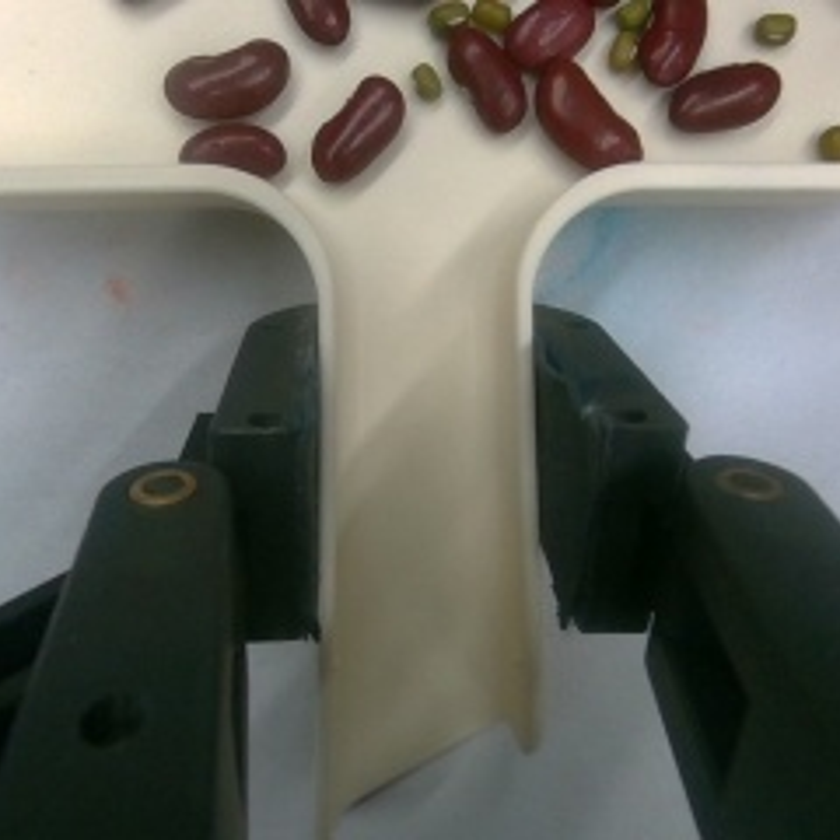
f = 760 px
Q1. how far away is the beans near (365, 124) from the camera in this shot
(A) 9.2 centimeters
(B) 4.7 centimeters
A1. A

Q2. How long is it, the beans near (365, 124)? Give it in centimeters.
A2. 1.4 centimeters

